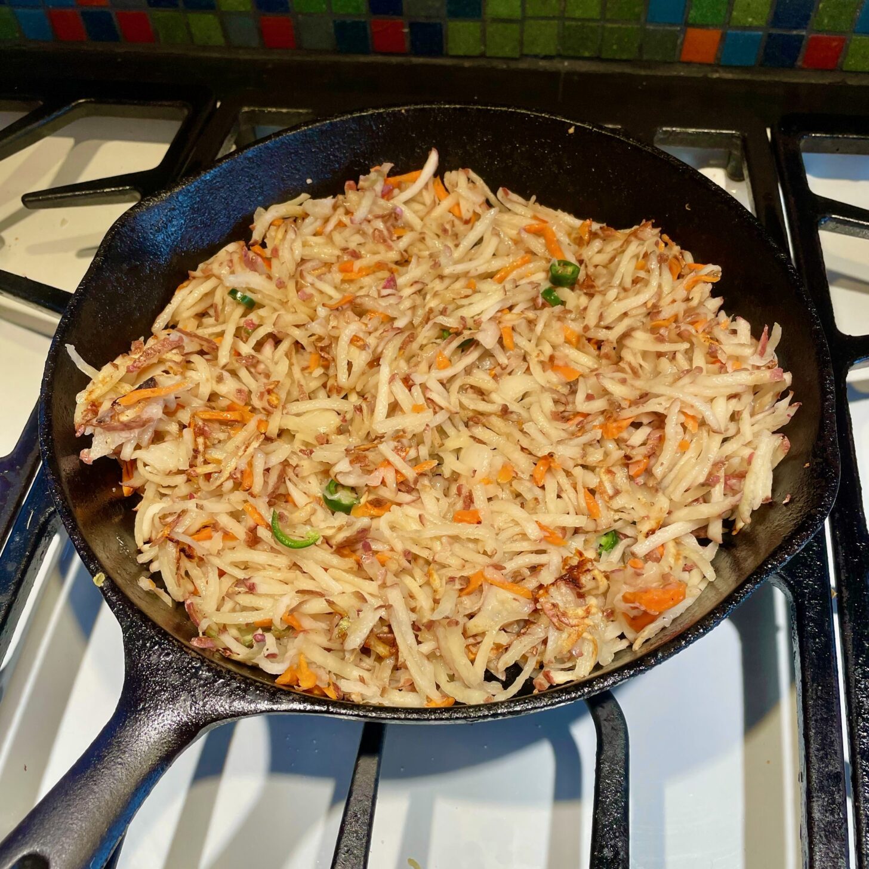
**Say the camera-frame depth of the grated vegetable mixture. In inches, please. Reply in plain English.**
The distance from the camera to the grated vegetable mixture comes out to 16.5 in.

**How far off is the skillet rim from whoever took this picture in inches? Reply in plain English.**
From the viewpoint of this photo, the skillet rim is 13.6 in away.

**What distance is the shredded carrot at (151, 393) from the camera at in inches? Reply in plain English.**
From the viewpoint of this photo, the shredded carrot at (151, 393) is 16.1 in away.

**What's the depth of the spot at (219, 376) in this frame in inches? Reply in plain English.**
The spot at (219, 376) has a depth from the camera of 17.0 in.

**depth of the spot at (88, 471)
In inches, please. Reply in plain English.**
In camera coordinates, the spot at (88, 471) has a depth of 15.9 in.

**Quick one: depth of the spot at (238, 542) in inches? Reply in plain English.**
The depth of the spot at (238, 542) is 15.8 in.

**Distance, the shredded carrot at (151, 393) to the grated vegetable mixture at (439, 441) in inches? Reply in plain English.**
The estimated distance from the grated vegetable mixture at (439, 441) to the shredded carrot at (151, 393) is 4.1 in.

